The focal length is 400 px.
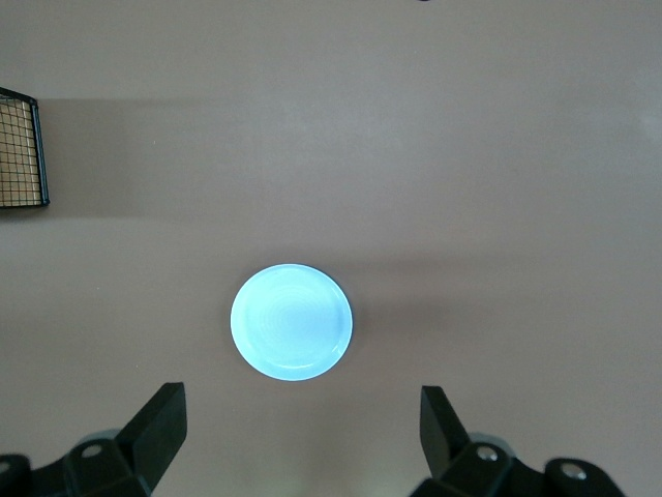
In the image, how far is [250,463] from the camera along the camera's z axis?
0.671 meters

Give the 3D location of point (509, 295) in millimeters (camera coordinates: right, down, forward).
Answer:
(271, 70, 615)

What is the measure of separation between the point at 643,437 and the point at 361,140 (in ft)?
2.158

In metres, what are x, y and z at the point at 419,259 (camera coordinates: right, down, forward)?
(0.130, 0.014, 0.610)

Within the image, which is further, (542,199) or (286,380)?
(286,380)

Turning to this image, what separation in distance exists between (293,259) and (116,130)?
12.84 inches

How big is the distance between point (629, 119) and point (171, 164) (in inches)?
26.46

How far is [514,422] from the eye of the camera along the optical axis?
646 millimetres

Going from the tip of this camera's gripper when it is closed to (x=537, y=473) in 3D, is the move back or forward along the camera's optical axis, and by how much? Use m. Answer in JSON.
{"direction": "back", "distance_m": 0.059}

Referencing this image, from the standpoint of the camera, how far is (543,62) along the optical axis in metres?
0.561

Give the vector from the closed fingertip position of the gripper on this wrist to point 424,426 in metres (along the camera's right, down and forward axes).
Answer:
(0.044, 0.005, -0.017)

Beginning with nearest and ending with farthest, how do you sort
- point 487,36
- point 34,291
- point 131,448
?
point 131,448 → point 487,36 → point 34,291

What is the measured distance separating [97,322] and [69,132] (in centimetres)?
29.8

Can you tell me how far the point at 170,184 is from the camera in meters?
0.603

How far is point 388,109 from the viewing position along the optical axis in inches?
22.73

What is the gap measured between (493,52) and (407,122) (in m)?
0.154

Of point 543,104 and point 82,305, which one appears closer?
point 543,104

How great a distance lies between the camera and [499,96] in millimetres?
570

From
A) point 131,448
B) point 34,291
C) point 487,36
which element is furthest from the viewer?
point 34,291

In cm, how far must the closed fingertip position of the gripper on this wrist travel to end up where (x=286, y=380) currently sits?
50.7

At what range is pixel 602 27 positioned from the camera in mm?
552

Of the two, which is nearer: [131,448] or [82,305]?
[131,448]

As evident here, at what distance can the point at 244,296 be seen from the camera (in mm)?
620

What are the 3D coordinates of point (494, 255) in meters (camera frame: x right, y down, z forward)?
(0.245, 0.008, 0.606)

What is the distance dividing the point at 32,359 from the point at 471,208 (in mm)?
743

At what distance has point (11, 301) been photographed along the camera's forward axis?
0.638 m

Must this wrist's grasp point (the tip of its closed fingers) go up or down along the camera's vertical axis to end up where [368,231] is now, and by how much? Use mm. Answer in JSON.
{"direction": "up", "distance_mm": 88}
